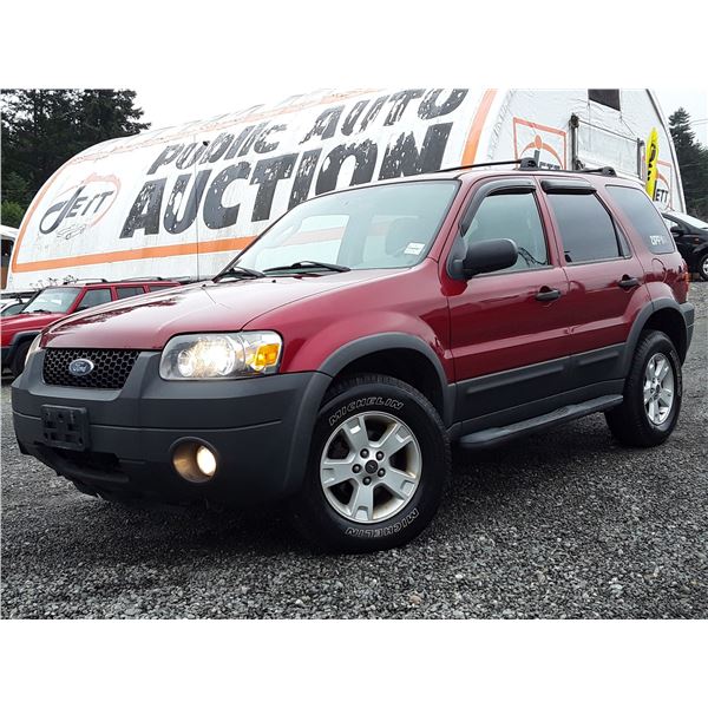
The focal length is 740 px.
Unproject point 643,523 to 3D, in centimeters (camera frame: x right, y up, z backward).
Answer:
(144, -84, -370)

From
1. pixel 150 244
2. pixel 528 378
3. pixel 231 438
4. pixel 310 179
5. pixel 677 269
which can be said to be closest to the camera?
pixel 231 438

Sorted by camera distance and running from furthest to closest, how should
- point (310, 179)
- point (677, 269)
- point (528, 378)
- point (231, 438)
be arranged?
point (310, 179) → point (677, 269) → point (528, 378) → point (231, 438)

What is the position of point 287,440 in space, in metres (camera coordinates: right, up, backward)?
(-0.27, -0.35, -3.02)

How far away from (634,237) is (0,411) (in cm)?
659

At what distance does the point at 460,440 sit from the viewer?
384 centimetres

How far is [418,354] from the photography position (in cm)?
355

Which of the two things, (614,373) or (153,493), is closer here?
(153,493)

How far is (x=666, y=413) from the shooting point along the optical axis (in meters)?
5.34

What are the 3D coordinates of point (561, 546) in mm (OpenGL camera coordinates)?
(949, -884, -3412)

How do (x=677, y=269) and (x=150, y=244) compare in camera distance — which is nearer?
(x=677, y=269)

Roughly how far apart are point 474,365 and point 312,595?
4.88ft

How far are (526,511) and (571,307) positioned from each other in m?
1.28

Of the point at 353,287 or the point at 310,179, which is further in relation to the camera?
the point at 310,179

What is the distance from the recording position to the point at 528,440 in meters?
5.50

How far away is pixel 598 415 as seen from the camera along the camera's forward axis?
21.0 ft

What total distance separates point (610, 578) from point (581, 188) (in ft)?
9.21

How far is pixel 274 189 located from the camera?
56.7ft

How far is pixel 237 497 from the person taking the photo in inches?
120

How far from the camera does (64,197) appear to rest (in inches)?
971

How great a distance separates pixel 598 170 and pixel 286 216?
235 centimetres

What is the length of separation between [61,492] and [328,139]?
13.5 m

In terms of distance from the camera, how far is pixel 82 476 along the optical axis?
3.26 m
